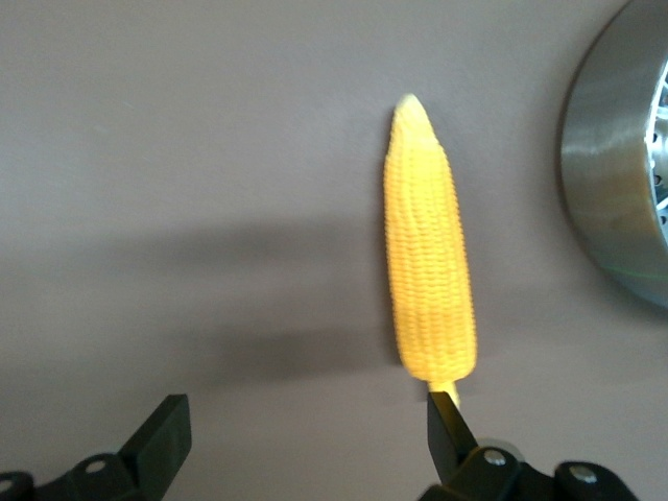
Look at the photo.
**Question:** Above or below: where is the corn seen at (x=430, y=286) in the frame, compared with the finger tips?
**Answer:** above

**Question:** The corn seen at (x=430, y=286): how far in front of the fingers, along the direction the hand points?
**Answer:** about 86 mm

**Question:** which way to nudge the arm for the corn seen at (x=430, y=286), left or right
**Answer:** right

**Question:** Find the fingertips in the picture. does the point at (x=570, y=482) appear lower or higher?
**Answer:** lower

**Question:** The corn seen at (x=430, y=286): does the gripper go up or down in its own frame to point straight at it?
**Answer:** up

